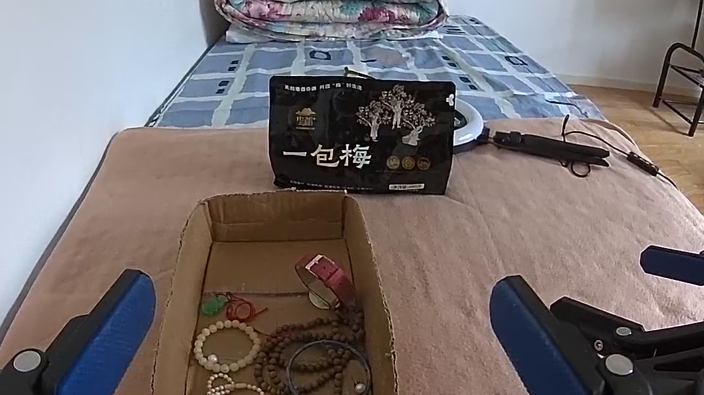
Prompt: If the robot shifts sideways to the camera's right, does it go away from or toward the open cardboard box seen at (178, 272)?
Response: away from

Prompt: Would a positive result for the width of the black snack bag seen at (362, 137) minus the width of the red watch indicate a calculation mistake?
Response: no

